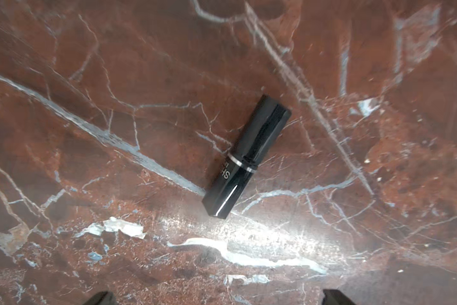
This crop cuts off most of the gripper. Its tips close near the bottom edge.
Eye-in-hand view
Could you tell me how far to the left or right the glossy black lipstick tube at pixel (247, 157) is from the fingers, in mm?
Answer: Probably 18mm to the right.
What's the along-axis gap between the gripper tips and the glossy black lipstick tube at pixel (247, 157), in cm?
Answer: 5.6cm along the approach axis.
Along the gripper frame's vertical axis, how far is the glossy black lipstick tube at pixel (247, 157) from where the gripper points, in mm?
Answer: Shift 42mm up.
